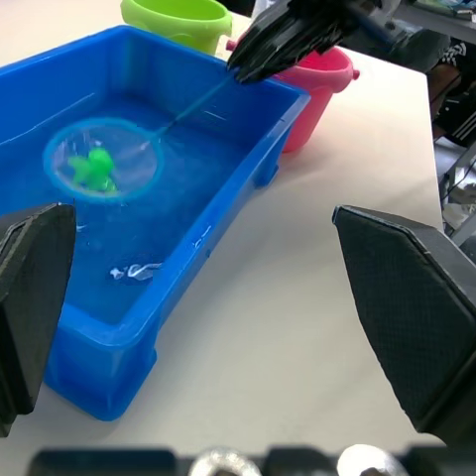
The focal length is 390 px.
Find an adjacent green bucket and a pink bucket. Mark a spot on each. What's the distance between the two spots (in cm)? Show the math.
Adjacent green bucket: pixel (194, 24), depth: about 35.5 cm
Pink bucket: pixel (324, 74), depth: about 29.9 cm
Offset across the image: about 12.1 cm
Depth offset = 35.5 - 29.9 = 5.6 cm
Total distance = sqrt(offset across the image^2 + depth offset^2) = sqrt(12.1^2 + 5.6^2) = 13.3 cm
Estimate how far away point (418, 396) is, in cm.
6.8
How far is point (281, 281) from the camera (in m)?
0.262
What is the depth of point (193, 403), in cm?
19.4
